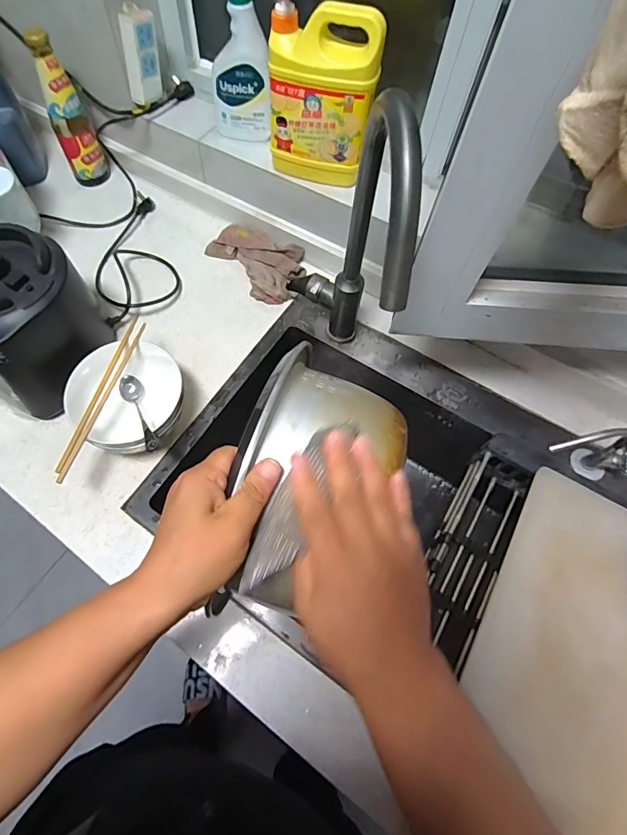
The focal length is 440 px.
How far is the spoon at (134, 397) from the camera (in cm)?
56.8
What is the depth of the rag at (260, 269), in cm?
77.2
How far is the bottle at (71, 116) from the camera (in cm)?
80.8
